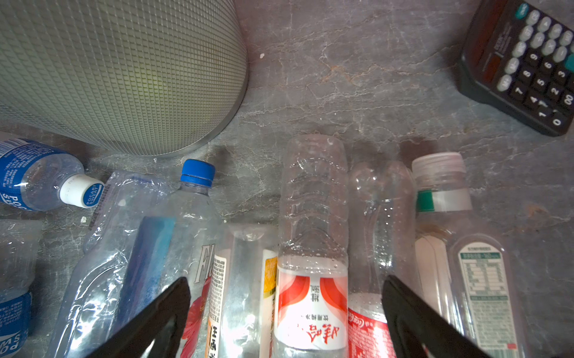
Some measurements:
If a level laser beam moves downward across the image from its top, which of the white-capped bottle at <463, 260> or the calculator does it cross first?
the calculator
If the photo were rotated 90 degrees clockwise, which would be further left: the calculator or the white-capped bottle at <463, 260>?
the white-capped bottle
